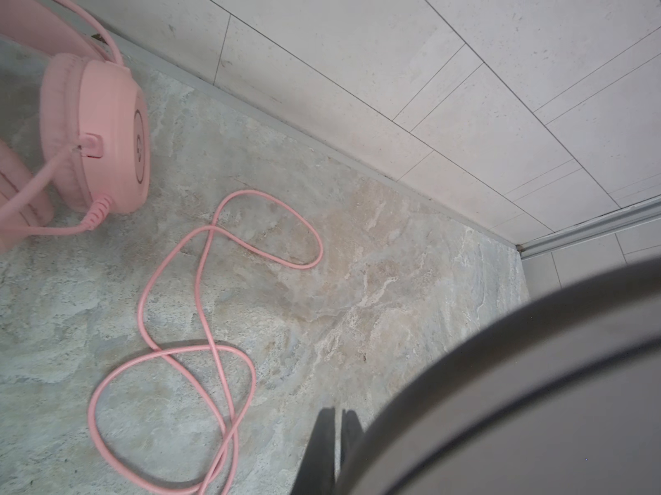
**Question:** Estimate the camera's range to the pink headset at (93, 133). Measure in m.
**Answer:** The depth is 0.179 m.

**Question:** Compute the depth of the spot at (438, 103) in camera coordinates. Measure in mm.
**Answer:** Around 399 mm.

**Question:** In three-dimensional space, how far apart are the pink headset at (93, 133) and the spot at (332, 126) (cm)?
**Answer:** Just about 31.7 cm.

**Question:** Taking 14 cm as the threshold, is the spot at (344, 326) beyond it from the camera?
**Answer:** Yep.

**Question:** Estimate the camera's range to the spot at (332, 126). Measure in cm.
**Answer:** Around 43.7 cm.

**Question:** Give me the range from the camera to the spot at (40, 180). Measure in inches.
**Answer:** Close to 5.0 in.

